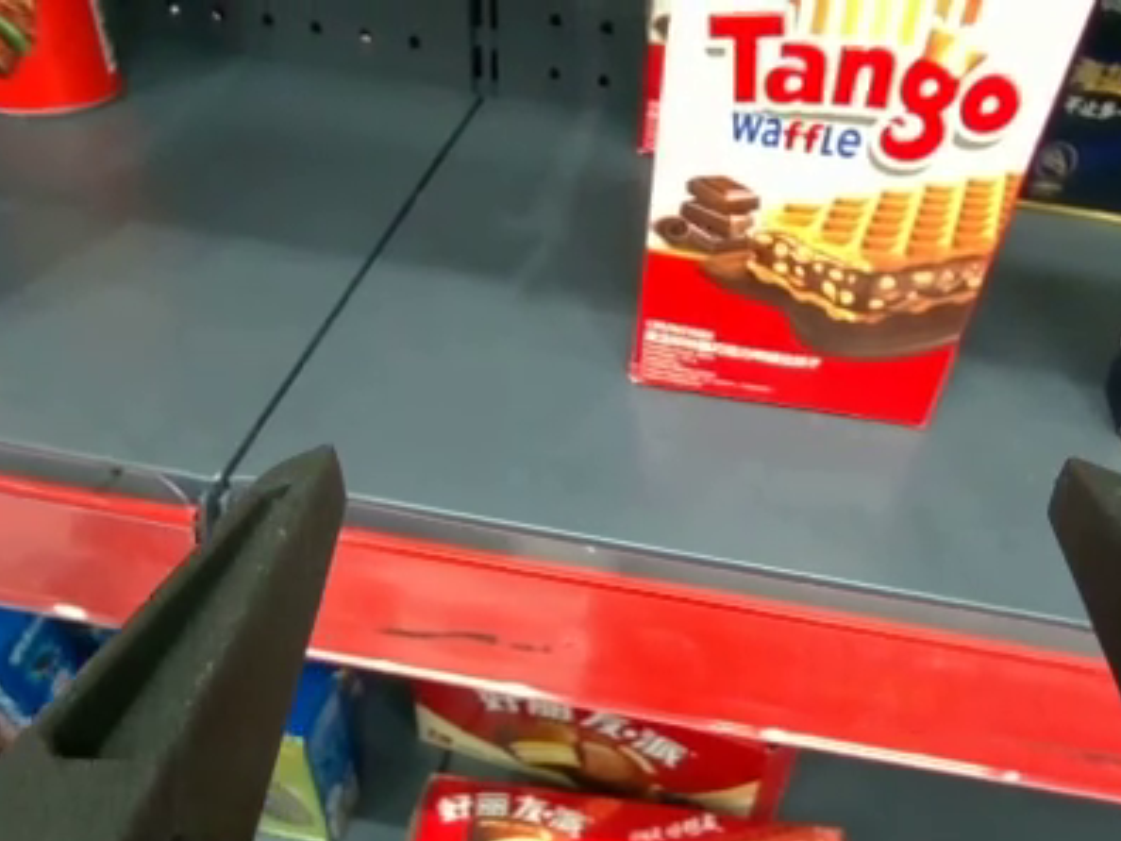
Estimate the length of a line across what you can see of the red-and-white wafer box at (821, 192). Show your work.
Real span ≈ 10.0 cm
Edge pixels: (653, 174), (1008, 213)
Span in the image = √((1008 − 653)² + (213 − 174)²) = 357 px
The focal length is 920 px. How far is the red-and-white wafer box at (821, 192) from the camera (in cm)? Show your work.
Distance = focal length × real span / span in the image = 920 × 10.0 / 357 = 25.8 cm
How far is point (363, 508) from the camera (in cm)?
26.1
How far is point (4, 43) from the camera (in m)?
0.372
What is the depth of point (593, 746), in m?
0.604
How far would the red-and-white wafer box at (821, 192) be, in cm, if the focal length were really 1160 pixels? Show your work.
Distance = focal length × real span / span in the image = 1160 × 10.0 / 357 = 32.5 cm
